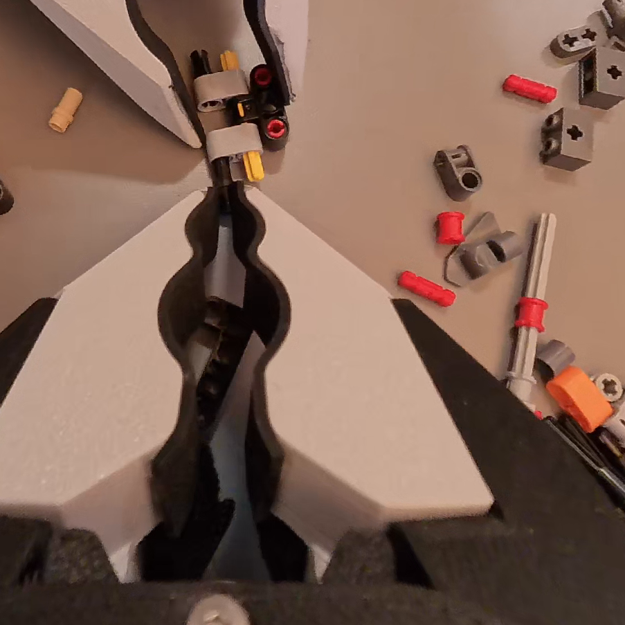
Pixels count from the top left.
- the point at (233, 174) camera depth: 151mm
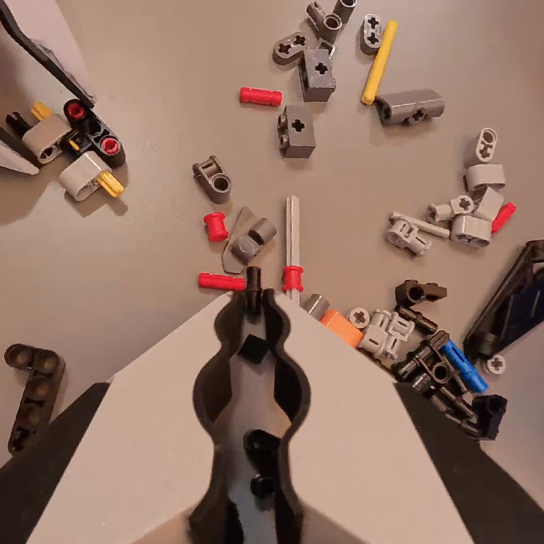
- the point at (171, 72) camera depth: 178mm
